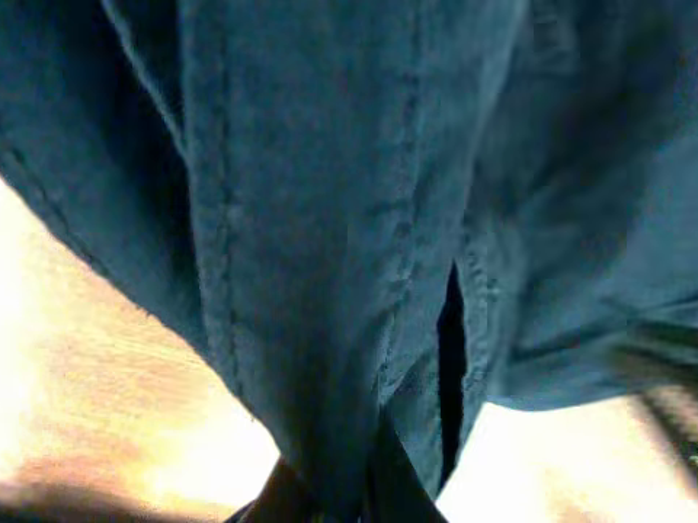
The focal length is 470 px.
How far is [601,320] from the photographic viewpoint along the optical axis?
33.8cm

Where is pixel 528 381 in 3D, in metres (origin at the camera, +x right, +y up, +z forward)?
(0.127, -0.085, 0.334)

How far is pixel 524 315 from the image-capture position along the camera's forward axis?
321 millimetres

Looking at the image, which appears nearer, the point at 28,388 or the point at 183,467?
the point at 28,388

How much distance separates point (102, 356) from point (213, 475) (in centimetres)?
11.6

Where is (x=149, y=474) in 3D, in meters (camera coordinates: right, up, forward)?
(-0.135, -0.144, 0.317)

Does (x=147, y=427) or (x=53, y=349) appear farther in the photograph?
(x=147, y=427)

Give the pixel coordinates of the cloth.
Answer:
(317,218)

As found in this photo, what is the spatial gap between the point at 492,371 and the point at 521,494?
14.6cm

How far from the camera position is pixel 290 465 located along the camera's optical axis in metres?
0.068

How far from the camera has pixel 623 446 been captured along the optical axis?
392 mm

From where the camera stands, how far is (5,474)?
0.977ft

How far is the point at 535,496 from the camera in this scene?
39.4cm

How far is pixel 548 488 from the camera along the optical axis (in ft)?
1.294

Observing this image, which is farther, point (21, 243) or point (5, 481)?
point (5, 481)

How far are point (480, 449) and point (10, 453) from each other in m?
0.324

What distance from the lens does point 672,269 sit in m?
0.338

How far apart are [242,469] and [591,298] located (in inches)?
10.75
